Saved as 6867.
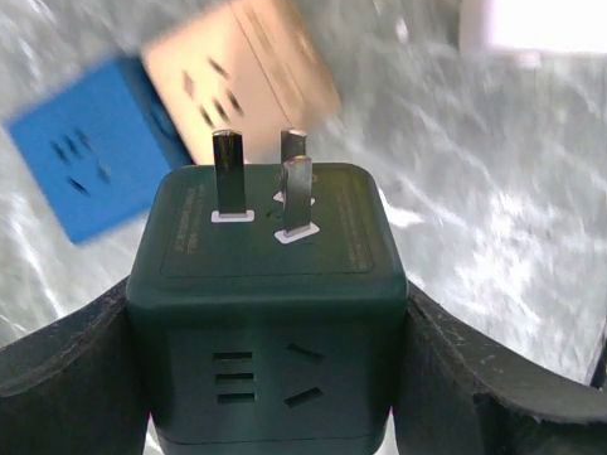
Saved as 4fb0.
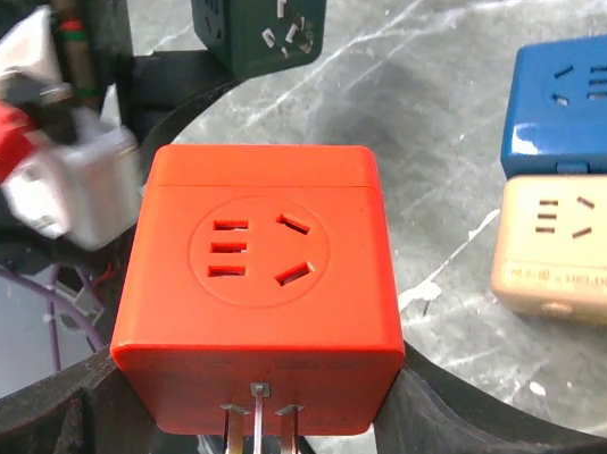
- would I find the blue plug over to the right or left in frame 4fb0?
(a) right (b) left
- (a) right
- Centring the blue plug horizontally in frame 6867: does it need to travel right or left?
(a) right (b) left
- (a) right
